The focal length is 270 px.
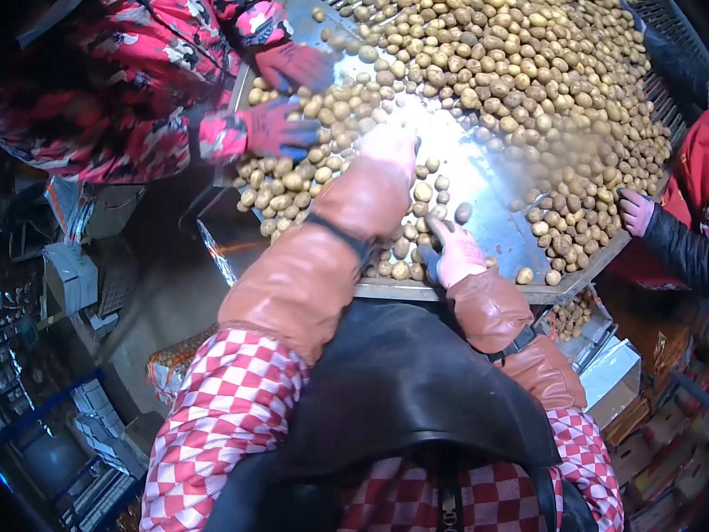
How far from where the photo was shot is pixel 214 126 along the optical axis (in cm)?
36.8

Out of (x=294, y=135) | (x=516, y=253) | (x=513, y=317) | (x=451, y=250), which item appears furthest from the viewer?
(x=516, y=253)

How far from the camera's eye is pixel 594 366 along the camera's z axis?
0.556m

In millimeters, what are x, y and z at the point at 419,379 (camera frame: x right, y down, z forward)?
(53, 94, 208)

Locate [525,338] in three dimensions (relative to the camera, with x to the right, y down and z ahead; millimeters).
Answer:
(235, 100, 313)

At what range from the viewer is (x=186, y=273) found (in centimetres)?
139.4

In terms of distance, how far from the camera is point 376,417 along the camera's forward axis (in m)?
0.171

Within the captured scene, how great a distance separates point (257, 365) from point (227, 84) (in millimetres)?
598

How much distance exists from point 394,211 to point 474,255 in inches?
6.39

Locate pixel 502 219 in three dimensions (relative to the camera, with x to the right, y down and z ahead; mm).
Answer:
(292, -93, 478)

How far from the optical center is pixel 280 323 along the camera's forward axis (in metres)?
0.248

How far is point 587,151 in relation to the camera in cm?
35.3

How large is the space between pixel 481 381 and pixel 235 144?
492 mm

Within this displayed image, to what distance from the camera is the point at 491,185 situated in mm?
468

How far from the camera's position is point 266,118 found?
0.420 metres

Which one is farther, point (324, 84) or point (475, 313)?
point (324, 84)

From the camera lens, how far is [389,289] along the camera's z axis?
0.483 m

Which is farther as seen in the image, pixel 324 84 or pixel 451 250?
pixel 324 84

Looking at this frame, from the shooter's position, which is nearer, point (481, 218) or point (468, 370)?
point (468, 370)

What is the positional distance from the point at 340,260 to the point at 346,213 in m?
0.060

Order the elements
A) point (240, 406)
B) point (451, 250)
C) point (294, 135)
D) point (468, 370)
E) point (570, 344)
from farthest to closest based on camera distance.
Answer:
point (570, 344) > point (294, 135) > point (451, 250) > point (468, 370) > point (240, 406)

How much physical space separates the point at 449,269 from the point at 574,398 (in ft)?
0.883

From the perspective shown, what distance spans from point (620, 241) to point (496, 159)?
36.1 centimetres
